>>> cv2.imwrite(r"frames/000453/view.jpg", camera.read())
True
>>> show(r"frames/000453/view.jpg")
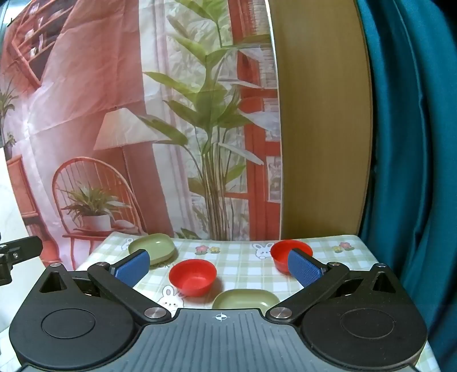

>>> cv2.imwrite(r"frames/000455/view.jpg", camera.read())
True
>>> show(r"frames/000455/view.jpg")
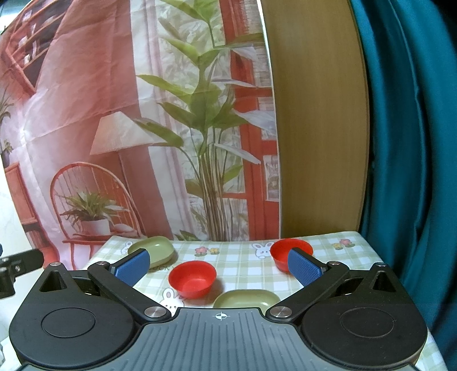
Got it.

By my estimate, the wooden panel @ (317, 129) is 22.1 inches from the camera.
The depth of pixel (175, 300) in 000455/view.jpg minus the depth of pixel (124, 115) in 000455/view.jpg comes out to -4.0 inches.
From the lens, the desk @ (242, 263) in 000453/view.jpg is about 23.3 inches away.
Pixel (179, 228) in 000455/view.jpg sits 30.1 inches from the camera.
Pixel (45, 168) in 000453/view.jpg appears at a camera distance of 25.9 inches.
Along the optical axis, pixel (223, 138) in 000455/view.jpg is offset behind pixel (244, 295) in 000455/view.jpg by 6.2 inches.
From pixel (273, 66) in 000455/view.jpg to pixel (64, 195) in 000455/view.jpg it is 34.6 inches.
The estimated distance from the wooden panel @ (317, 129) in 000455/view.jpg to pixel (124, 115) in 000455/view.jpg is 22.9 inches.
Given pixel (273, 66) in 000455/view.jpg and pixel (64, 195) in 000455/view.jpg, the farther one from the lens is pixel (64, 195) in 000455/view.jpg.
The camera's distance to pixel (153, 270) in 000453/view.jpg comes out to 22.8 inches.
